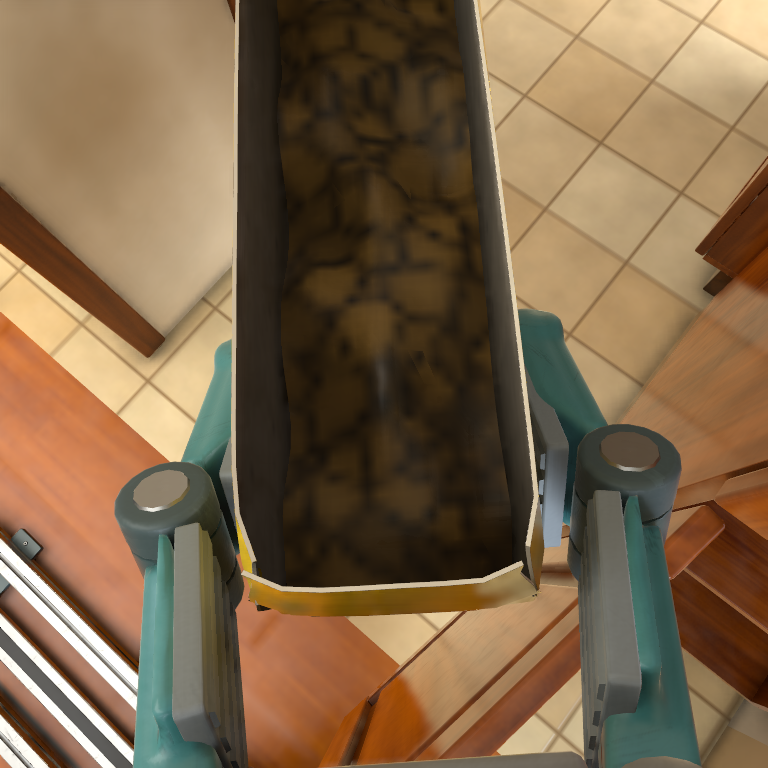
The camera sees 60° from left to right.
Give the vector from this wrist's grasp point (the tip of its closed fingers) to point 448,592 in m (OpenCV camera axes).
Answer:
(0.005, 0.019, -0.063)

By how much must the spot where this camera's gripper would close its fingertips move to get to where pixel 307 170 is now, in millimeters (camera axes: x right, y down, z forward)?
(-18, -51, 9)

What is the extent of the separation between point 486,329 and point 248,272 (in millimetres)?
50

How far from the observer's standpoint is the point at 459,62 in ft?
0.495

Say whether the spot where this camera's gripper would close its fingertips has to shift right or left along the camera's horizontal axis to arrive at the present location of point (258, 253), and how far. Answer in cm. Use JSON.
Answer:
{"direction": "left", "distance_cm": 2.4}

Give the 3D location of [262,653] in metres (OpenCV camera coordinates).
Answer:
(-0.218, 0.483, 1.196)

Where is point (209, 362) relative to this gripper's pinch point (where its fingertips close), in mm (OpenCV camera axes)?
(-355, -48, 1214)

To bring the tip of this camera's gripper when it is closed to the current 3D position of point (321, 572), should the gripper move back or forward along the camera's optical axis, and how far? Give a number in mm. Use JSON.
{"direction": "back", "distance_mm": 18}

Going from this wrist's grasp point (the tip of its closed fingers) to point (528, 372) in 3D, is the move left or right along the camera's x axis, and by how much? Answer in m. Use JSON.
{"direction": "right", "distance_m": 0.024}

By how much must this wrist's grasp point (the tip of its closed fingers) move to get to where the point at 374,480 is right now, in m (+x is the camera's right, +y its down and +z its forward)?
(-0.003, 0.013, -0.013)

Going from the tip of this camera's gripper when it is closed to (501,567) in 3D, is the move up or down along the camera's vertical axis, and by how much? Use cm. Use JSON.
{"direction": "down", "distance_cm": 2.9}

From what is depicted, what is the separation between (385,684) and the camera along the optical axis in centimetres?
103.6

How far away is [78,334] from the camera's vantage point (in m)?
1.383

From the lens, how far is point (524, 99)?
1.481 metres

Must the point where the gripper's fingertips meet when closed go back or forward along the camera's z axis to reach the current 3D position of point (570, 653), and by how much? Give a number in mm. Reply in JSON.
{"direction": "forward", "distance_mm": 279}

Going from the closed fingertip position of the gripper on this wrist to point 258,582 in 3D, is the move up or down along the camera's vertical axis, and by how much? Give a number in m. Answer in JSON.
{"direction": "down", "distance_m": 0.017}

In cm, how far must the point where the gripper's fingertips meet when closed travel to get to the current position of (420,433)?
1.2

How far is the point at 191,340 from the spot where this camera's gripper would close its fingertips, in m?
1.295

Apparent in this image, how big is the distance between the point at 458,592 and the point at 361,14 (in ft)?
0.438

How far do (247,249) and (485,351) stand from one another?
5.1cm
